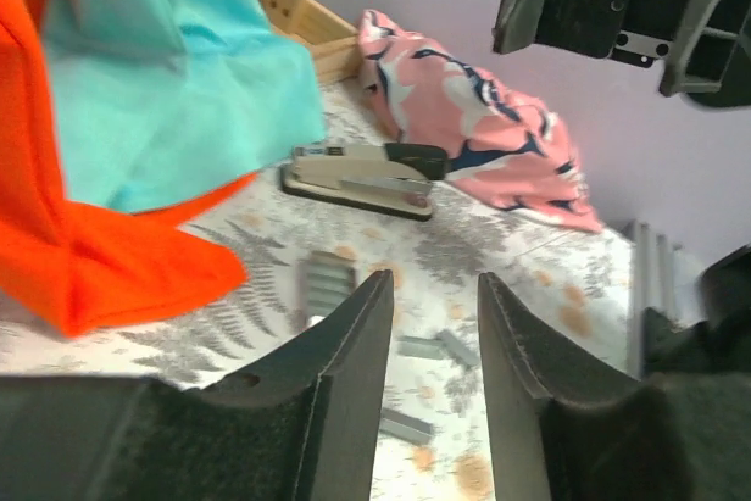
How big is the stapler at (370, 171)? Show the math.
True size ≈ 13.4 cm
Edges: (292, 156), (432, 184)
Size in pixels = √((432 − 292)² + (184 − 156)²) = 143 px
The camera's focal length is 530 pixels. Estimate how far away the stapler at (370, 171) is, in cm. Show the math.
Distance from the camera = focal length × true size / size in pixels = 530 × 13.4 / 143 = 49.7 cm
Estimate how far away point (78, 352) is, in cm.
28.7
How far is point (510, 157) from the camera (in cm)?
58.5
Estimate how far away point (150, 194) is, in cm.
37.8
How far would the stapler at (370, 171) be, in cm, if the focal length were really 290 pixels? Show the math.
Distance from the camera = focal length × true size / size in pixels = 290 × 13.4 / 143 = 27.2 cm
